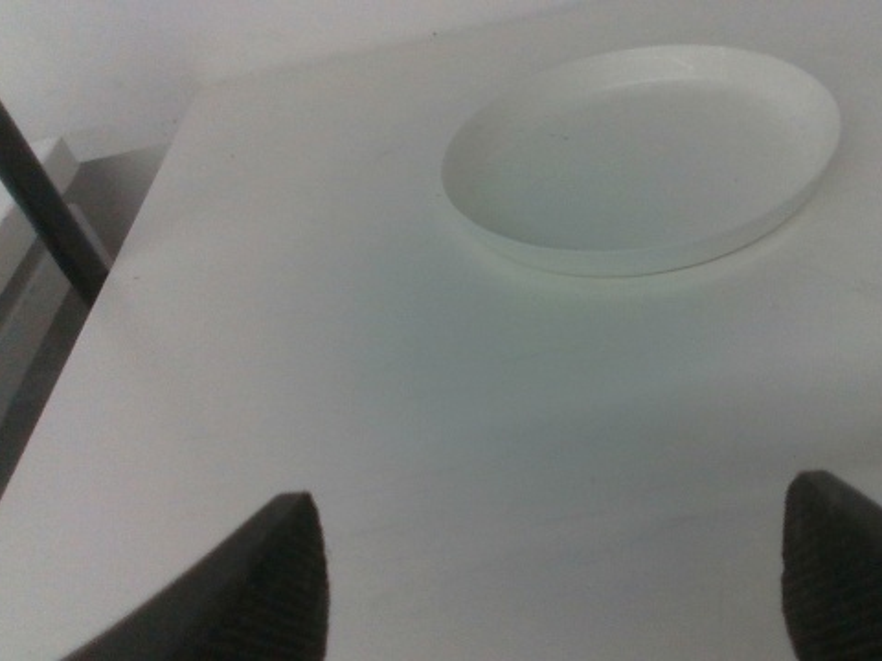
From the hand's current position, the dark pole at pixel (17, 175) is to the left.
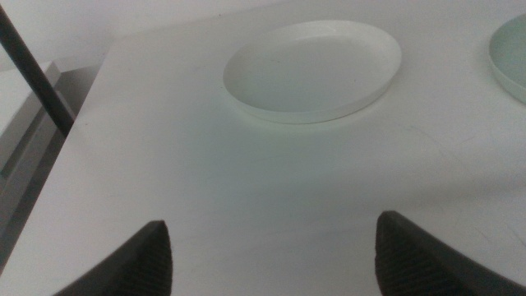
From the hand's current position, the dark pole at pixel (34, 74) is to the left.
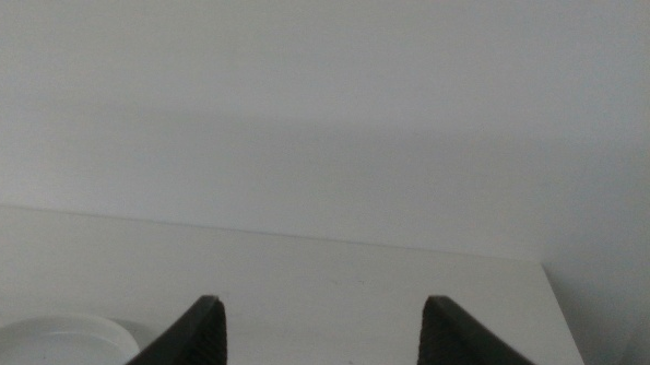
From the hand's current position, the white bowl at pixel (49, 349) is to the left.
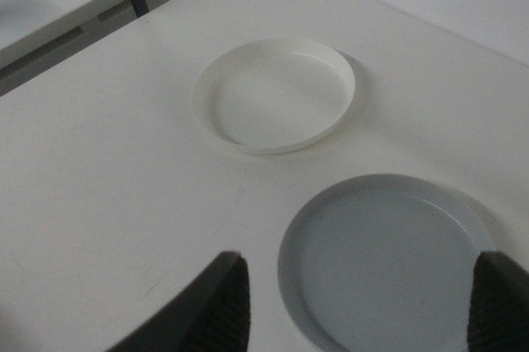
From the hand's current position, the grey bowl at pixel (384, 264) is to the right.
